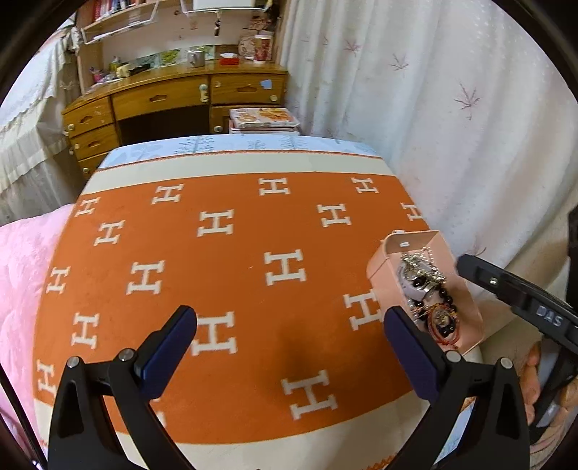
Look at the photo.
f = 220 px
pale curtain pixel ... (451, 108)
